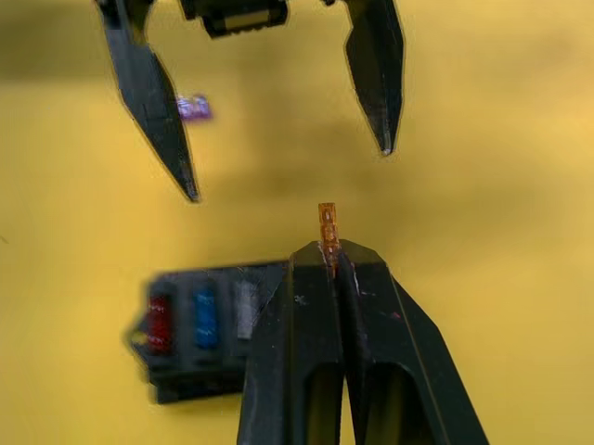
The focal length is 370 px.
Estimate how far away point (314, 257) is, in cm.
8.1
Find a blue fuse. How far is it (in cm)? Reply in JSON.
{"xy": [207, 329], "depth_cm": 11.9}
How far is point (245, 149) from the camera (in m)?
0.183
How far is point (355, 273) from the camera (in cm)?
7.4
